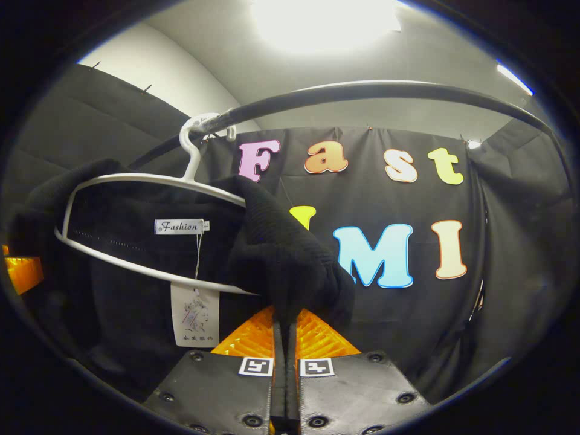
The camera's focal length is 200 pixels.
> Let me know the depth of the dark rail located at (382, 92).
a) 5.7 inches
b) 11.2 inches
a) 5.7 inches
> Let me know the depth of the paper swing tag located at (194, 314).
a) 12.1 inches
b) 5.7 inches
b) 5.7 inches
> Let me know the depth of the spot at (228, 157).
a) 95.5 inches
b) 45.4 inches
b) 45.4 inches
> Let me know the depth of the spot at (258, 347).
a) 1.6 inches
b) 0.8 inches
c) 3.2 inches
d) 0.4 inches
c) 3.2 inches
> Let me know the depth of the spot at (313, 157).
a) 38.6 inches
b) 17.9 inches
a) 38.6 inches
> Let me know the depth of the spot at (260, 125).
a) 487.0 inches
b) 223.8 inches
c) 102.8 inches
c) 102.8 inches
